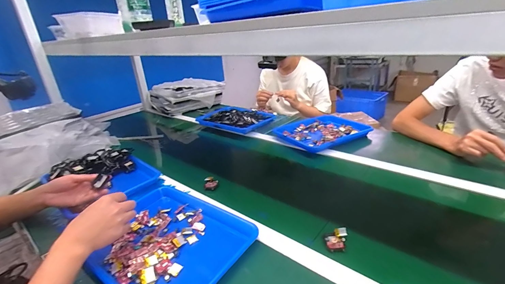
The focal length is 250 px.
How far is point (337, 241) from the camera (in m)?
0.504
